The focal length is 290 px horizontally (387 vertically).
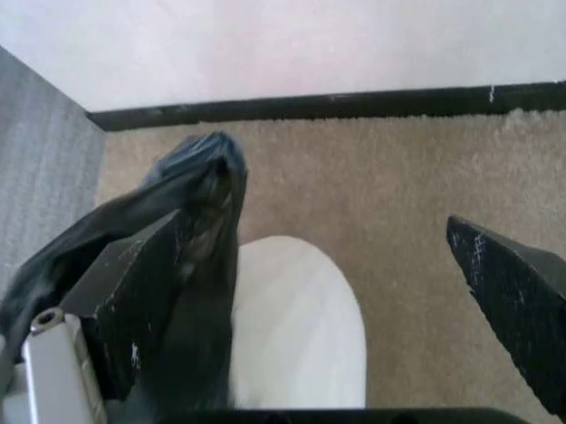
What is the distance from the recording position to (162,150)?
2.120ft

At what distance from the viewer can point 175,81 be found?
0.529 meters

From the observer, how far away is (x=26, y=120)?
822mm

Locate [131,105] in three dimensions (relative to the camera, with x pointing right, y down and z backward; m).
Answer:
(-0.318, -0.168, -0.609)

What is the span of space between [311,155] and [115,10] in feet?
1.140

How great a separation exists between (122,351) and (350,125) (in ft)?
1.684

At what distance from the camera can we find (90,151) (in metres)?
0.719

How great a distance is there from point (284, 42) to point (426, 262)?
1.086ft

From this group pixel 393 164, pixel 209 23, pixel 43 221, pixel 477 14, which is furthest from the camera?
pixel 43 221

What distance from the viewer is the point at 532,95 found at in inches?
16.89

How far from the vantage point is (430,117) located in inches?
19.70

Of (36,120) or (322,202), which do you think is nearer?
(322,202)

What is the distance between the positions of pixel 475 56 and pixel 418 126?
5.00 inches

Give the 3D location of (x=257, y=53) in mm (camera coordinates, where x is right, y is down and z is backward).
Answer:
(-39, -180, -445)

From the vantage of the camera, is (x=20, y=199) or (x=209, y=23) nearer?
(x=209, y=23)

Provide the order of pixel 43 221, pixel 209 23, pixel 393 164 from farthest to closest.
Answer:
pixel 43 221 → pixel 393 164 → pixel 209 23

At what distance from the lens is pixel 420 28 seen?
0.362m

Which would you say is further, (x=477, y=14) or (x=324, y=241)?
(x=324, y=241)

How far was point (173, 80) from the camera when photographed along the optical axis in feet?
1.726

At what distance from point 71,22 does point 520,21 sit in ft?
1.927

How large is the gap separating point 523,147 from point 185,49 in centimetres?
53.6

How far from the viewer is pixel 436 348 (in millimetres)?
434

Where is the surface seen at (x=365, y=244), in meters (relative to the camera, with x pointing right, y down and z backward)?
(0.137, 0.041, -0.493)
